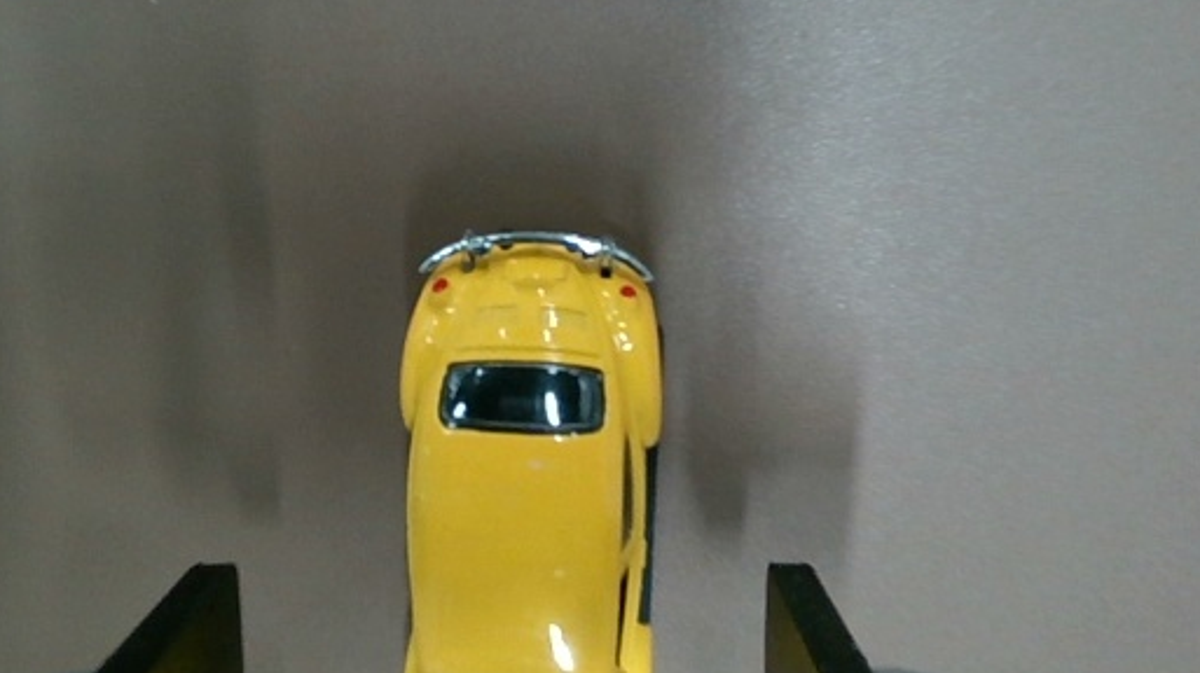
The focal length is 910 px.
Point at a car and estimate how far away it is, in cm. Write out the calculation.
Position in the image: (532, 377)
Edges: (408, 511), (651, 511)
Apparent size = 651 − 408 = 243 px
Actual size ≈ 4.1 cm
Distance = focal length × actual size ÷ apparent size = 910 × 4.1 ÷ 243 = 15.4 cm
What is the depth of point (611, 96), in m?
0.164
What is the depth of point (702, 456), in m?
0.176
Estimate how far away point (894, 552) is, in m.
0.177
